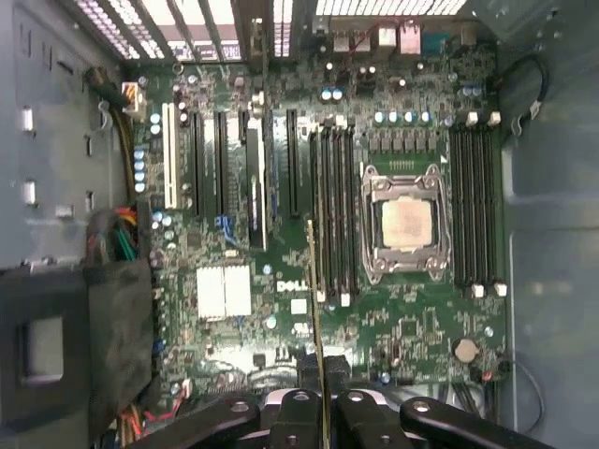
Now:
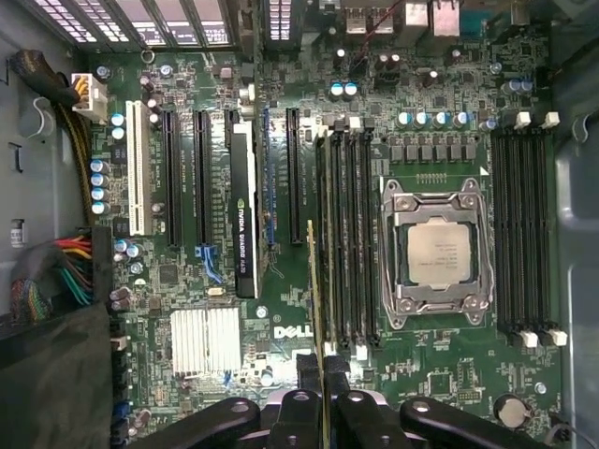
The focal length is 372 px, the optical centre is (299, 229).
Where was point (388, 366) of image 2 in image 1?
[368, 313]
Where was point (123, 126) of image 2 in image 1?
[159, 123]
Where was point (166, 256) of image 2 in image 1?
[192, 226]
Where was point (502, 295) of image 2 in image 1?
[457, 256]
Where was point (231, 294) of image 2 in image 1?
[243, 254]
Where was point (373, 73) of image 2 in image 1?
[355, 81]
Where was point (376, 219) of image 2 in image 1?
[357, 196]
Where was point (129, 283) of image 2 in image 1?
[163, 247]
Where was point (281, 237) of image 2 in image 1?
[282, 210]
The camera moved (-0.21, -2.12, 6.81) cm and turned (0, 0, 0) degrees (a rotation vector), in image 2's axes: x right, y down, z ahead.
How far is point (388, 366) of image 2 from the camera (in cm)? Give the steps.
Same point in image 1: (368, 313)
Lens distortion: small
With the camera's turn undone = (368, 313) rotated by (0, 0, 0) degrees = (368, 313)
Shift in y = 313 − 366 = -53 px
Pixels from centre = 313 − 229 = 84 px
Depth = (focal length × move down − pixels from centre × move ahead) / shift = (372 × (-2.12) − 84 × 6.81) / (-53) = (-788.64 − 572.04) / (-53) = -1360.68 / (-53) = 25.7 cm
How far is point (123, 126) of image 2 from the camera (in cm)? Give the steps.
Same point in image 1: (159, 123)
Lens distortion: small
With the camera's turn undone = (159, 123) rotated by (0, 0, 0) degrees = (159, 123)
Shift in x = 159 − 123 = 36 px
Pixels from centre = 159 − 299 = -140 px
Depth = (focal length × move right − pixels from centre × move ahead) / shift = (372 × (-0.21) − (-140) × 6.81) / 36 = (-78.12 − (-953.4)) / 36 = 875.28 / 36 = 24.3 cm
